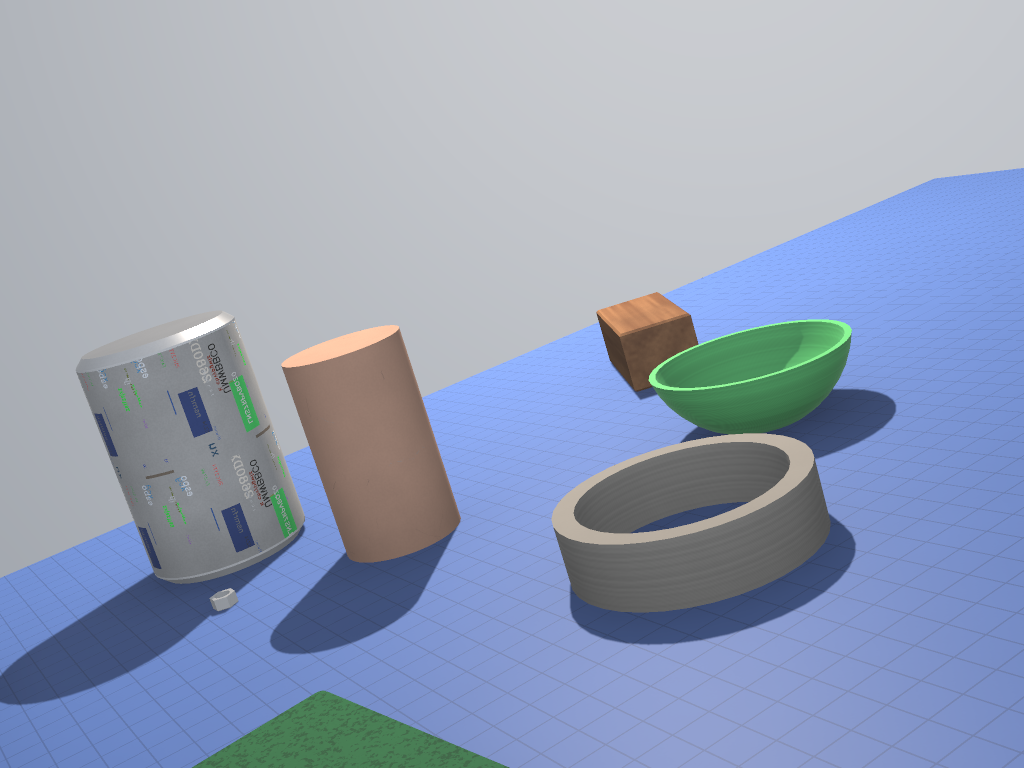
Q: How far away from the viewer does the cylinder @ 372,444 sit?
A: approx. 19.6 inches
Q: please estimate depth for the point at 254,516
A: approx. 21.7 inches
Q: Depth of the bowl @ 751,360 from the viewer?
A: approx. 22.6 inches
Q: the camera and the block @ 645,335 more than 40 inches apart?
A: no
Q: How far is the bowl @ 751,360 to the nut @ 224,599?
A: approx. 10.2 inches
